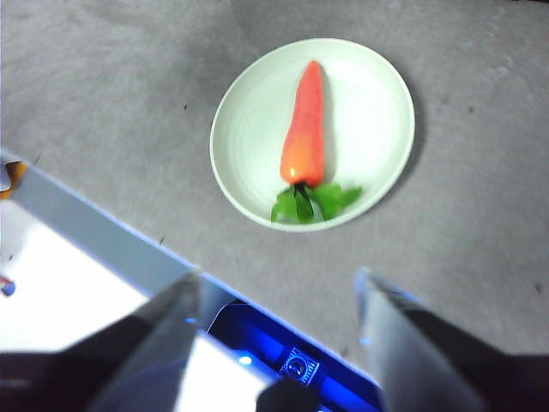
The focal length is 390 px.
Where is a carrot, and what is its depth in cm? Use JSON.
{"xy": [302, 162], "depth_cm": 34.8}
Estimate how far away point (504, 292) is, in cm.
31.0
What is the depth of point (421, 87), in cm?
37.7
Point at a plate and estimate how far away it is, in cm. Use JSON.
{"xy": [369, 107], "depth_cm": 38.1}
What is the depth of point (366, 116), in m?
0.381
